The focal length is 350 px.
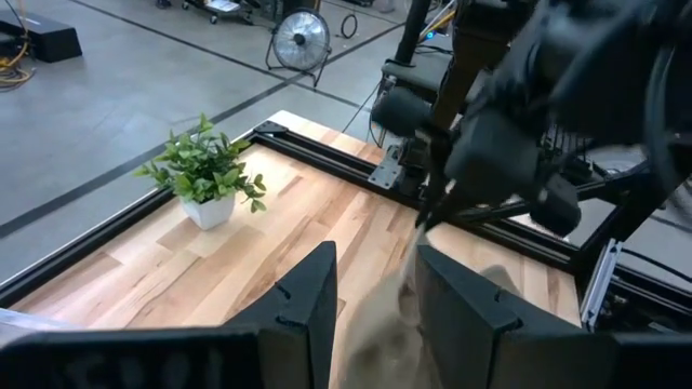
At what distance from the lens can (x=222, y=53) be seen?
11.038ft

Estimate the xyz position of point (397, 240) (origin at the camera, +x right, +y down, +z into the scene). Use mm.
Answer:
(90, 80, 657)

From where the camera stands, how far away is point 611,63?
16.7 cm

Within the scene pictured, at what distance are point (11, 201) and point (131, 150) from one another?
0.596m

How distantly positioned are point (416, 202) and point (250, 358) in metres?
0.709

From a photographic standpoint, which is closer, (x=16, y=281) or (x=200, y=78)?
(x=16, y=281)

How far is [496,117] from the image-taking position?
248 mm

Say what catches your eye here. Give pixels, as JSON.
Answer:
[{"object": "tan hat", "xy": [391, 331]}]

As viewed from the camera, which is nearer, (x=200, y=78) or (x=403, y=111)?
(x=403, y=111)

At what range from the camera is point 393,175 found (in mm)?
776

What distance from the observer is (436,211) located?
1.042 ft

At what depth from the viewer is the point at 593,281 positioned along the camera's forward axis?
609mm

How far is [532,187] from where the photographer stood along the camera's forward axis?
21.9cm

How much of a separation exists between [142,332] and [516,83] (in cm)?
26.3

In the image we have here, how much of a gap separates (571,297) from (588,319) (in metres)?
0.047

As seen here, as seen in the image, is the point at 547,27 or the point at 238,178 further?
the point at 238,178

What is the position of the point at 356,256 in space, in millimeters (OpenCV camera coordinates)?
(13, 102, 607)

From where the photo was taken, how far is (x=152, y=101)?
249.1 cm
